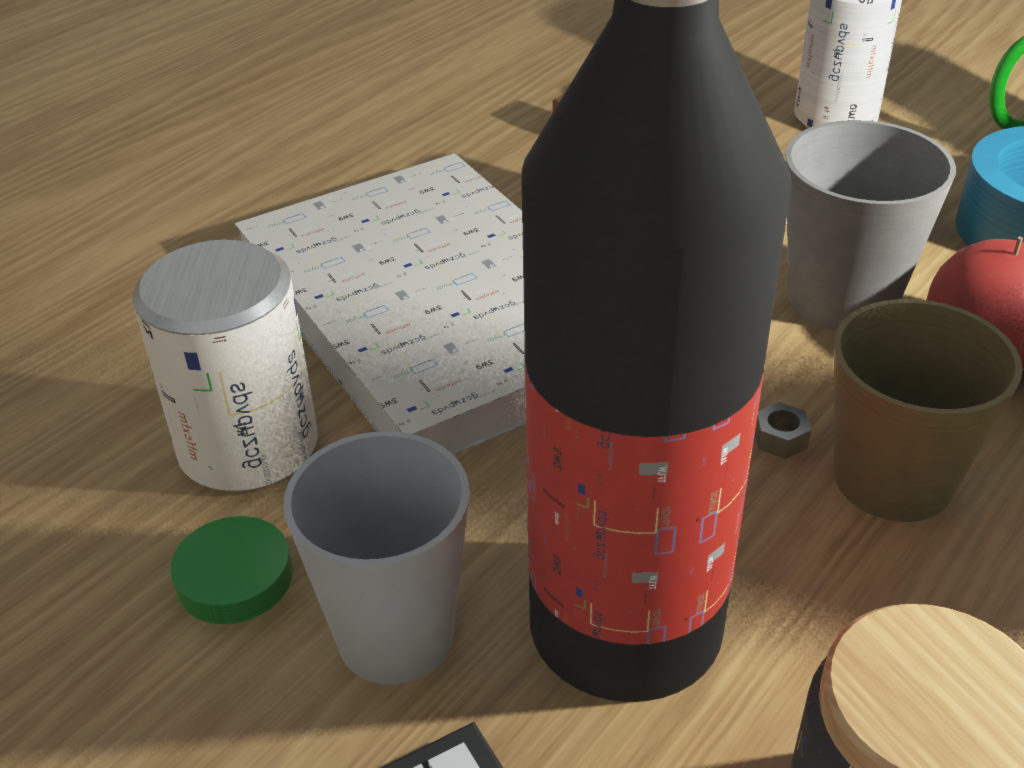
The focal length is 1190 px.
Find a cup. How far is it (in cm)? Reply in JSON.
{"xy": [854, 233], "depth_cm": 64.3}
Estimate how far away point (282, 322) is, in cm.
56.1
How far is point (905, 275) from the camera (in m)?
0.674
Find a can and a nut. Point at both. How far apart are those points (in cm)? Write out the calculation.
Can: at (228, 363), depth: about 55.0 cm
Nut: at (786, 422), depth: about 63.1 cm
Offset in the image plane: about 27.8 cm
Depth offset = 63.1 - 55.0 = 8.1 cm
Total distance = sqrt(offset in the image plane^2 + depth offset^2) = sqrt(27.8^2 + 8.1^2) = 29.0 cm
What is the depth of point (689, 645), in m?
0.492
